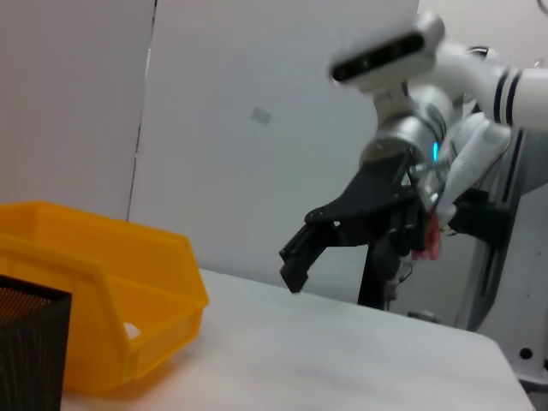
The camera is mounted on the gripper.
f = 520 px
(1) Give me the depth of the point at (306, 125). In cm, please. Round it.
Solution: 81 cm.
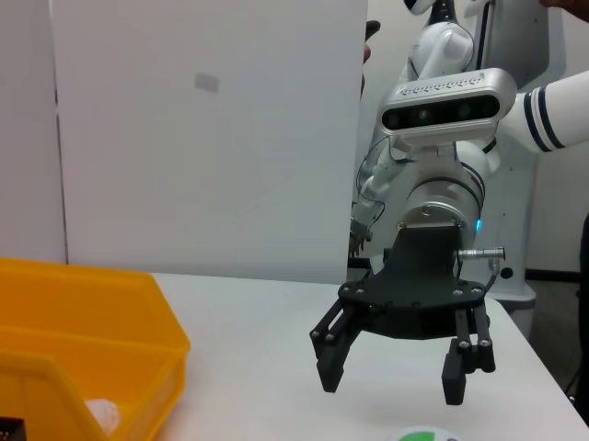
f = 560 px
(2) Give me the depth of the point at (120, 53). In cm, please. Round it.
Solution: 72 cm.
